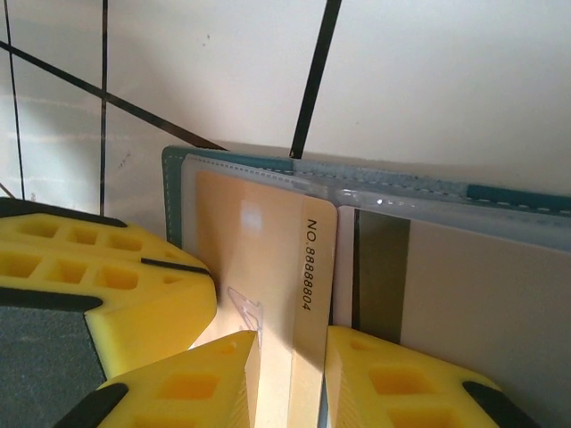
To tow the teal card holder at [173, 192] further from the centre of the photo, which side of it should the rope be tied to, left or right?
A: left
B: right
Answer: A
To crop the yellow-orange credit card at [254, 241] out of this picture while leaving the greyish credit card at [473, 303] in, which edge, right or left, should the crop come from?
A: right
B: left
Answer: B
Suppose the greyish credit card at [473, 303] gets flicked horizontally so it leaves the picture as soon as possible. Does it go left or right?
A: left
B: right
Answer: B
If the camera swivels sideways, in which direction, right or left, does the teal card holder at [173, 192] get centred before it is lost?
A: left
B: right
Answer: A
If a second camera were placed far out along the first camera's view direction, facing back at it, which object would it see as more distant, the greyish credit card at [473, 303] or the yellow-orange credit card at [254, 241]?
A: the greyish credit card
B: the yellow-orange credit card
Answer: A
